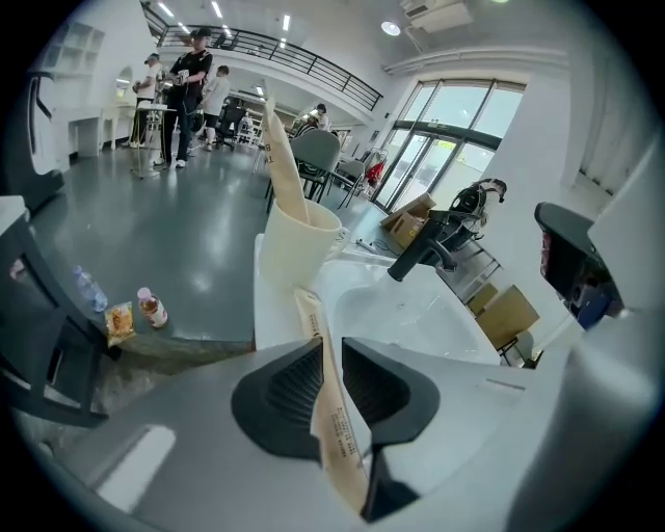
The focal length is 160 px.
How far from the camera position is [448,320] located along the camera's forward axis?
1.231 feet

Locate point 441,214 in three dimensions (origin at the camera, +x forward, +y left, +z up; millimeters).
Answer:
(269, -220, 94)

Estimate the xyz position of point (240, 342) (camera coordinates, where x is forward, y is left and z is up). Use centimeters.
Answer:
(56.8, 38.1, -34.4)

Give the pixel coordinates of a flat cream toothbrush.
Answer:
[330,417]

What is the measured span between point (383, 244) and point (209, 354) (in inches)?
80.87

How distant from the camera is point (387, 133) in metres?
4.01

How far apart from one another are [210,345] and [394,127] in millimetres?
6142

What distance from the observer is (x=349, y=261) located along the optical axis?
325 mm

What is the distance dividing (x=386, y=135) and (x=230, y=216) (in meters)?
5.35

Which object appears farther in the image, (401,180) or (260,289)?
(401,180)

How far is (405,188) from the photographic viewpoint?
3.57 m

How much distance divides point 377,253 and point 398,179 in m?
3.26

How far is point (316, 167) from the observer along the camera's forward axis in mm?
1165

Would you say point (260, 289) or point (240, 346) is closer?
point (260, 289)

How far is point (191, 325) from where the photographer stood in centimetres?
48.4

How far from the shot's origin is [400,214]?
2474 mm

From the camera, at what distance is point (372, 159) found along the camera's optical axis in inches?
151.43

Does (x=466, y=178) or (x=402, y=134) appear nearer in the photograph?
(x=466, y=178)
